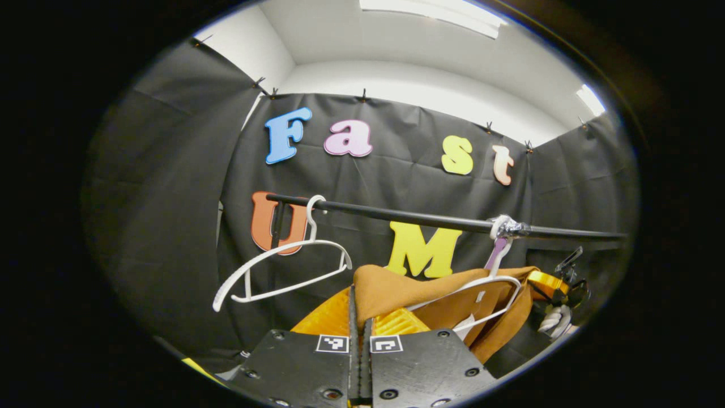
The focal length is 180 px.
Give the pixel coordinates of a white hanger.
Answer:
(495,264)

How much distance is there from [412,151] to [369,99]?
42.5 cm

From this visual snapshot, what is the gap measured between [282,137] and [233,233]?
1.912 feet

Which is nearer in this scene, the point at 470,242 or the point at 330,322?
the point at 330,322

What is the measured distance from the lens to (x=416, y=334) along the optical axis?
0.064m

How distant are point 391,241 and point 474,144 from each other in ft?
2.408

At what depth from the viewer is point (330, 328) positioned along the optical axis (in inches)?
3.02

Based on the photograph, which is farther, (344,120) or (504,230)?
(344,120)

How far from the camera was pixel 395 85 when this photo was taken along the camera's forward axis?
1174 millimetres

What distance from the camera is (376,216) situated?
0.251 m

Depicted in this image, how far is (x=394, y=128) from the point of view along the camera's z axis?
0.801 metres

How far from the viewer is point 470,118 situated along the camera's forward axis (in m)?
0.919

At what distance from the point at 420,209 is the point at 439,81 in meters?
1.515

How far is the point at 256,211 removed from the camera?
735 mm

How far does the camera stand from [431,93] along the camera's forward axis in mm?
1135

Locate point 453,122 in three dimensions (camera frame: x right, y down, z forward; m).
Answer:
(0.512, -0.527, 0.804)

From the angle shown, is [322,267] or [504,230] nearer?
[504,230]

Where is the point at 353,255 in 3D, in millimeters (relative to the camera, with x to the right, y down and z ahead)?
(-29, 219, 691)
